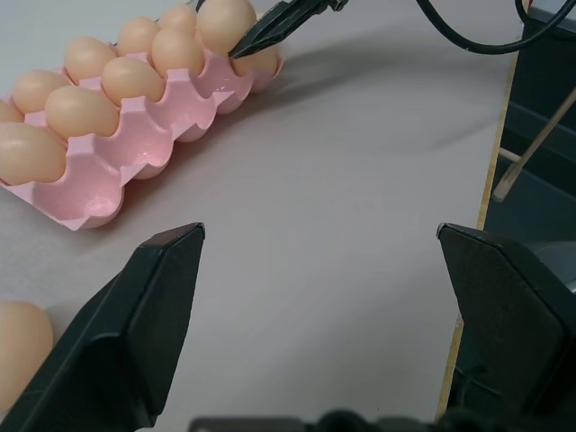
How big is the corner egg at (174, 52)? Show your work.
Actual size ≈ 3.8 cm
Opposite edges: (152, 52), (202, 52)
Size in pixels = 202 - 152 = 50 px
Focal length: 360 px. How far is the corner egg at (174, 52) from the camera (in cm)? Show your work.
Distance = focal length × actual size / size in pixels = 360 × 3.8 / 50 = 27.4 cm
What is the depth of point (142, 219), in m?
0.229
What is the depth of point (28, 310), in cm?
16.5
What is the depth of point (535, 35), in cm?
31.0
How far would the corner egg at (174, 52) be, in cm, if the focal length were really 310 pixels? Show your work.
Distance = focal length × actual size / size in pixels = 310 × 3.8 / 50 = 23.6 cm
